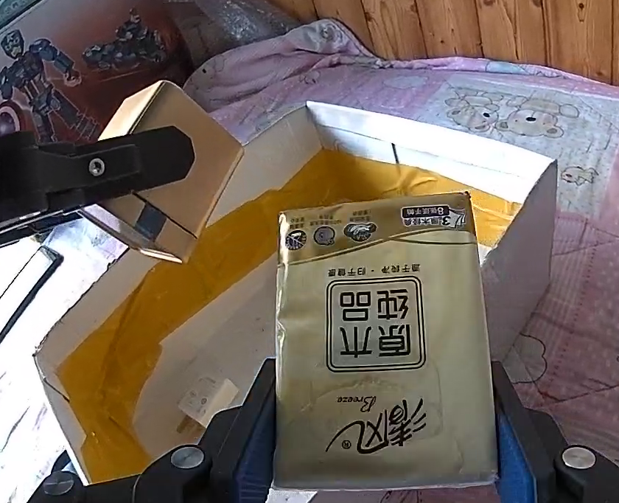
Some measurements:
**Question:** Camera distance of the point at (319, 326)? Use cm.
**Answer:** Roughly 10.5cm

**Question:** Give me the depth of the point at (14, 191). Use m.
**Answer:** Roughly 0.110m

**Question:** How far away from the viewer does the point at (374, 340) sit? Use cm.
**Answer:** Roughly 10.1cm

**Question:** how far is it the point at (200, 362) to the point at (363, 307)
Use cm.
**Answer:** Roughly 26.6cm

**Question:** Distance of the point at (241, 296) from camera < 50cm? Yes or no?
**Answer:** Yes

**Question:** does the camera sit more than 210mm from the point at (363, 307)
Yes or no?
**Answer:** No

